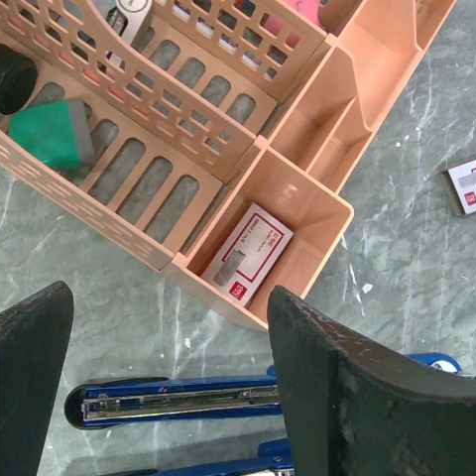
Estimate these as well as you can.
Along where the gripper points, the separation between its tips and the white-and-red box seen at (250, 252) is 4.1 inches.
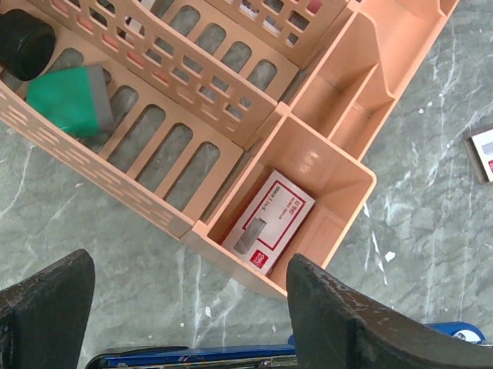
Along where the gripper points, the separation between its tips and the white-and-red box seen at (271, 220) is 4.0 inches.
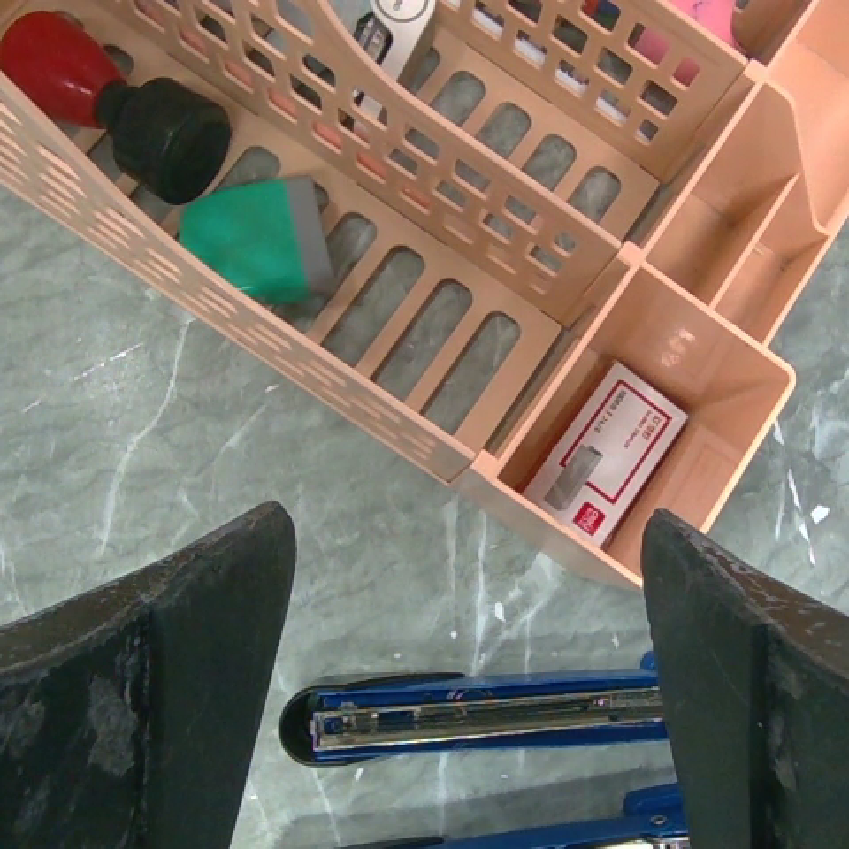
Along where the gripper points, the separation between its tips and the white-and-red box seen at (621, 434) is 4.3 inches.
